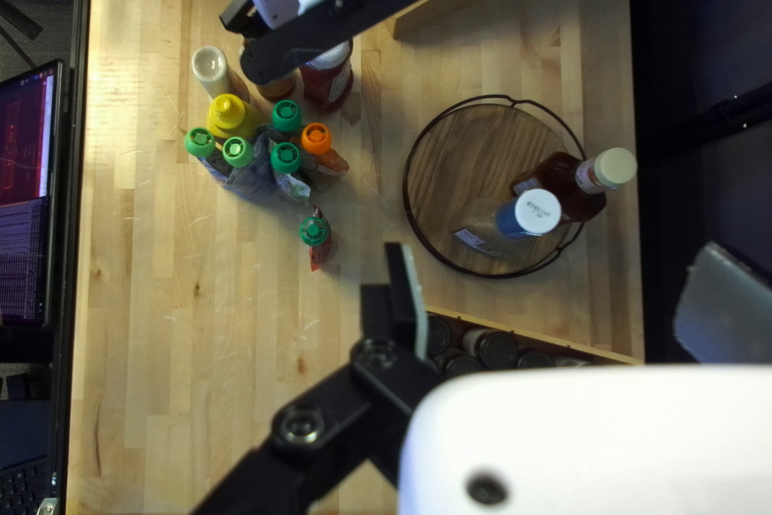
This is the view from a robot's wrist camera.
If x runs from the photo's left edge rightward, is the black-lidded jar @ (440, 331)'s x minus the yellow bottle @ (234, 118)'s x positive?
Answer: yes
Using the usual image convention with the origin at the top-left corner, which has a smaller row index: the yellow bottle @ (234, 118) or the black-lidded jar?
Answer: the yellow bottle
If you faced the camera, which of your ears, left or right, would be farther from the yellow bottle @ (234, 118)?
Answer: left
